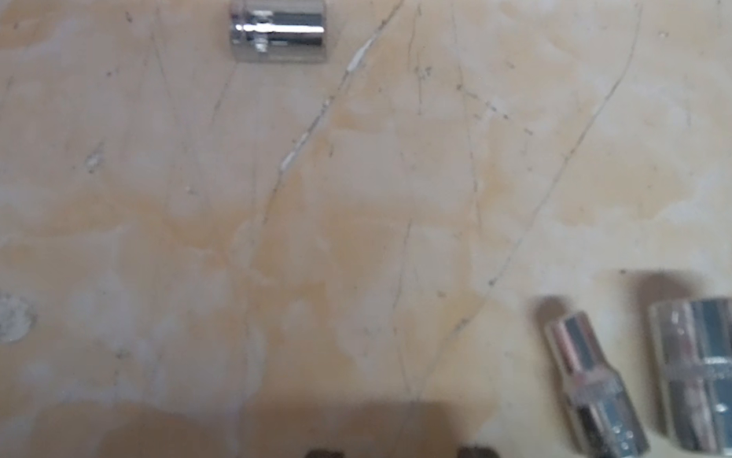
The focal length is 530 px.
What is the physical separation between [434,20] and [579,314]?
7.4 centimetres

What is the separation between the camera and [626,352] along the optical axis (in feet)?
0.37

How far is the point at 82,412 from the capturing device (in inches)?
4.20

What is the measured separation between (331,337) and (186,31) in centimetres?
7.6

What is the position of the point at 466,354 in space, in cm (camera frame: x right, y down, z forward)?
(2.1, 2.4, 11.1)

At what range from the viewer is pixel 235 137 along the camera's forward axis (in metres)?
0.12

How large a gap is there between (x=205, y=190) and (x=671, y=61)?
0.12 m

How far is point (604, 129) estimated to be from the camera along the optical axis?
12.4 cm

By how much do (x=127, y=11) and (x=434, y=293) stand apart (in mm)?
96

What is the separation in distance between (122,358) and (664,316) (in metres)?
0.11

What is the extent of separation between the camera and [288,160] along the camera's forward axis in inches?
4.72

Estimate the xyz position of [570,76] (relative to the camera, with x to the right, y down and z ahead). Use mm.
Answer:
(51, -36, 127)

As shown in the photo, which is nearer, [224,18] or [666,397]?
[666,397]

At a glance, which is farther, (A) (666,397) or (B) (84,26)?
(B) (84,26)

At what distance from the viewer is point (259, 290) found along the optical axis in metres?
0.11

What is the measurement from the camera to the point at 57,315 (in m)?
0.11

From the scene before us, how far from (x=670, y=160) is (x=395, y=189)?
0.07m

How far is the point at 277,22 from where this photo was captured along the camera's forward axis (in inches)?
4.54

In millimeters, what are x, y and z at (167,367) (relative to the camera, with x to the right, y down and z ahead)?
(-38, 25, 109)

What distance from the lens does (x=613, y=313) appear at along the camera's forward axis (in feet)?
0.37
